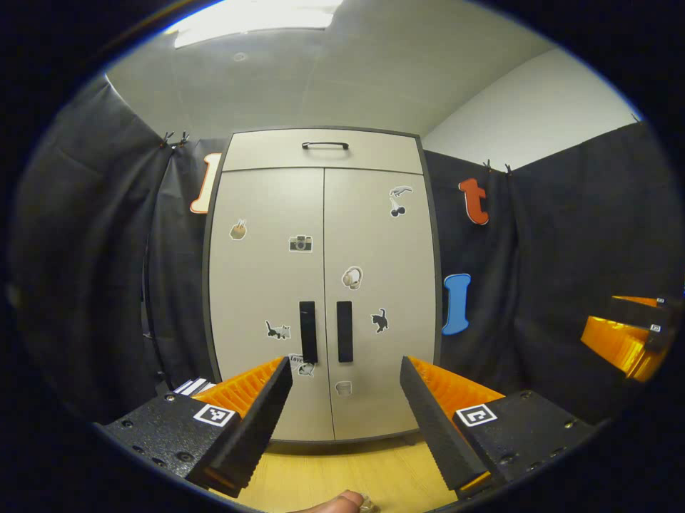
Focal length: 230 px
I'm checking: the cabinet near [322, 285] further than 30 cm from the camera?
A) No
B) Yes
B)
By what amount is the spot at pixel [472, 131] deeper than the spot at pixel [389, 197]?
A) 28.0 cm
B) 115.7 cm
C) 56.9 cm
B)
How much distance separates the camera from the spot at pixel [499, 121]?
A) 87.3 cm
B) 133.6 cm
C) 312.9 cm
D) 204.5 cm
B)
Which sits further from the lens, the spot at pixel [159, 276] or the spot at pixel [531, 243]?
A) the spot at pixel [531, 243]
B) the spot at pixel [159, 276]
A)
